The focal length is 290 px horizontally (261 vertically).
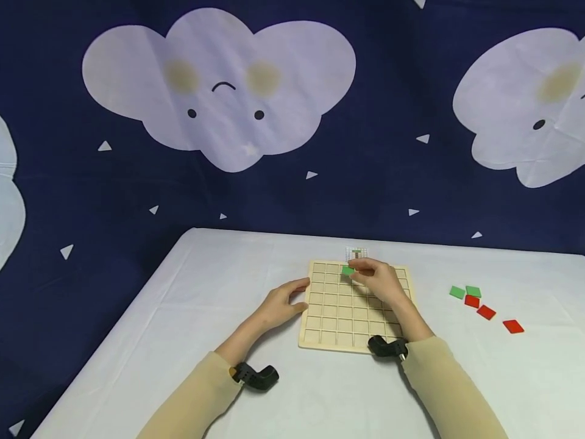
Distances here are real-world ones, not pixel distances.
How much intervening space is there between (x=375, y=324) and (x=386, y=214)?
10.89 inches

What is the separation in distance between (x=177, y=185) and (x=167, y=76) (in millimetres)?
259

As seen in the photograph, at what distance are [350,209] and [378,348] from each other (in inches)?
12.91

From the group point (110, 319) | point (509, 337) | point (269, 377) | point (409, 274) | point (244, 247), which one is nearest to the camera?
point (269, 377)

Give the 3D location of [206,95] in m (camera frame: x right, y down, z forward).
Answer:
(-0.153, -0.246, 0.518)

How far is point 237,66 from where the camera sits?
0.477 metres

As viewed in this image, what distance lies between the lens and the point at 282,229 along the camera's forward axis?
0.713 metres

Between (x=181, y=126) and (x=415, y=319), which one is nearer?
(x=415, y=319)

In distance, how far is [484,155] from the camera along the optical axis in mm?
505

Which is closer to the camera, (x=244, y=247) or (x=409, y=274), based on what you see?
(x=409, y=274)

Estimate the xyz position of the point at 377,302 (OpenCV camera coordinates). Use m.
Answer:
(0.168, 0.182, 0.561)

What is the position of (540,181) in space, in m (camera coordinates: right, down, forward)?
(0.483, -0.082, 0.540)

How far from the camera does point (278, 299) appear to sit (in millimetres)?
508

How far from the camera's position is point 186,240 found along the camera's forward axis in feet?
2.402

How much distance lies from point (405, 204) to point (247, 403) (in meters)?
0.512

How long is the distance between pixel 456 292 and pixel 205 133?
620mm

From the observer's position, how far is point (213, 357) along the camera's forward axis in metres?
0.426

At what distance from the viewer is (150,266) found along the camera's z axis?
653mm

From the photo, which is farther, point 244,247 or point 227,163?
point 244,247

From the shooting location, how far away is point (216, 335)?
52.0cm

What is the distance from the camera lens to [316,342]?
1.643 ft

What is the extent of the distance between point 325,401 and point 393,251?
39.0cm

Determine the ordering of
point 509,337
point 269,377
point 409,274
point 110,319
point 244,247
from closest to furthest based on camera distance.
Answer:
point 269,377
point 509,337
point 110,319
point 409,274
point 244,247
